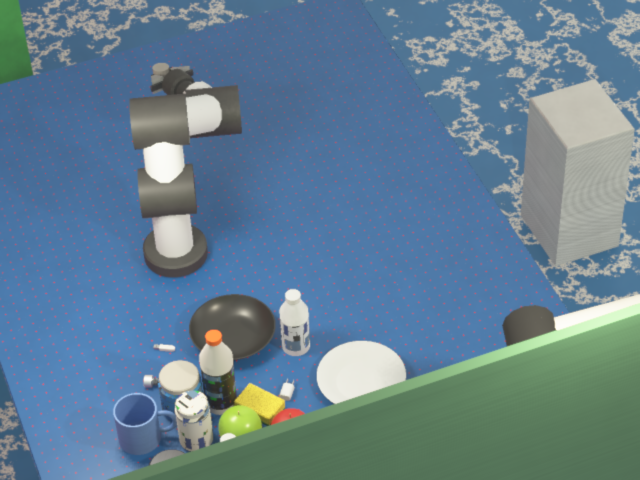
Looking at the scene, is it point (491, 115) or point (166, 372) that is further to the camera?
point (491, 115)

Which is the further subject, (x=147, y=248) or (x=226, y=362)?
(x=147, y=248)

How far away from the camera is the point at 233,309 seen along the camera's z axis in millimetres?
3556

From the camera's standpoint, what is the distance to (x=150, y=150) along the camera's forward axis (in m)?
3.48

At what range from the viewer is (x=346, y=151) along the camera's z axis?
12.778 feet

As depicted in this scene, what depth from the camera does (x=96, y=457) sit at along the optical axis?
10.888 ft

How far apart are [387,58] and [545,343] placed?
1536 mm

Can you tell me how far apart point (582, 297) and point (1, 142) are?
5.244 feet

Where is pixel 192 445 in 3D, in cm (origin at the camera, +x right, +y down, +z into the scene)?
(-24.5, 39.5, 330.0)

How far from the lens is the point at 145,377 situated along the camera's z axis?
134.71 inches

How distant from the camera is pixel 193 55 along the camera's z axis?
163.22 inches

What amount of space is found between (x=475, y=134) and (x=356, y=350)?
1678 mm

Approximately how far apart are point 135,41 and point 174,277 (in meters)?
1.88

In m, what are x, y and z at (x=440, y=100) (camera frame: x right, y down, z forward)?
(0.359, -0.416, 5.119)

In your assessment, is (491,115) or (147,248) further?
(491,115)

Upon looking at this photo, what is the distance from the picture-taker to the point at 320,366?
342.9 centimetres

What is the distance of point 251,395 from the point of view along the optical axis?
3378 millimetres
